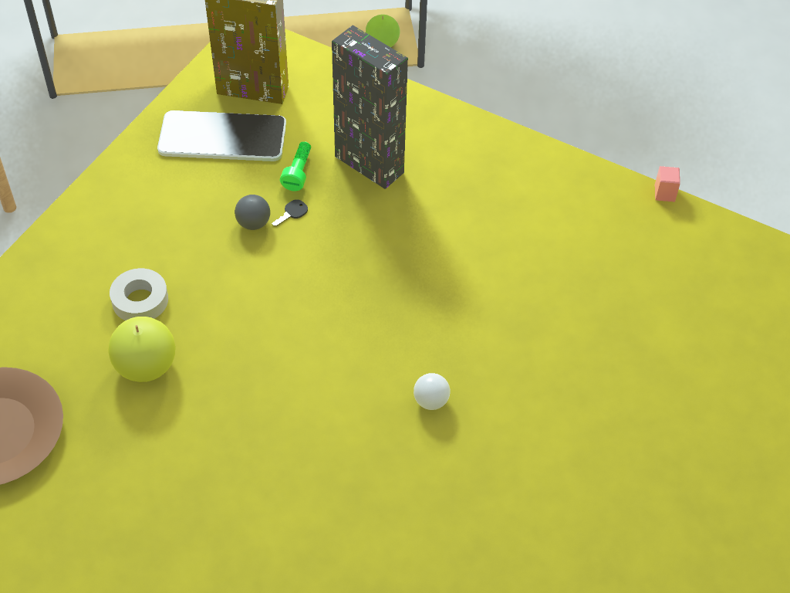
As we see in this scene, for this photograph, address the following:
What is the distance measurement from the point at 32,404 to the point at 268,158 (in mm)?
437

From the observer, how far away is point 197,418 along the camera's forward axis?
1.406 metres

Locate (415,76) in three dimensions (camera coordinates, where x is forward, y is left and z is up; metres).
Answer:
(3.045, -0.048, 0.517)

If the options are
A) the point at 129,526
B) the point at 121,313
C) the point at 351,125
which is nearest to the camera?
the point at 129,526

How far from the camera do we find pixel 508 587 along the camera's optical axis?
1.293 metres

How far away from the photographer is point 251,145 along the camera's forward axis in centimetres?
164.1

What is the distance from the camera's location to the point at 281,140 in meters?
1.647

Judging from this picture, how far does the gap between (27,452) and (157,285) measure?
9.63 inches

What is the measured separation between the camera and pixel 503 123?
168.4cm

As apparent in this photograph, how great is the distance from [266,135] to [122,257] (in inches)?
9.95

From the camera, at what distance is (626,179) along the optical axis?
1628 mm

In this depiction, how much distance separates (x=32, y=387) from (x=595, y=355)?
625mm

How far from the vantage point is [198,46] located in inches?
121.47

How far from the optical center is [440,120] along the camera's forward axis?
1.686 meters

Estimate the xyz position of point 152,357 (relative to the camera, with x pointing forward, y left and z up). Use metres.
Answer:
(1.389, 0.261, -0.066)

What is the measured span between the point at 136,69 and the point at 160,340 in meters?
1.773

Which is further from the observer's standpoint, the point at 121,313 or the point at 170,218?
the point at 170,218

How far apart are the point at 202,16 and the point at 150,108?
5.057 ft

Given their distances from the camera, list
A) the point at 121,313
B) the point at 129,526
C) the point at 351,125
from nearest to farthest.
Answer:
the point at 129,526
the point at 121,313
the point at 351,125

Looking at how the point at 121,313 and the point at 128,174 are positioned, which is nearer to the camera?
the point at 121,313

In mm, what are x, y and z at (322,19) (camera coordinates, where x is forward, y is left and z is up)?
(3151, 178, 674)

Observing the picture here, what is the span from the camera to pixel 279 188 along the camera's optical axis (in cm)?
161.0

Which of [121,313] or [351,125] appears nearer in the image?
[121,313]
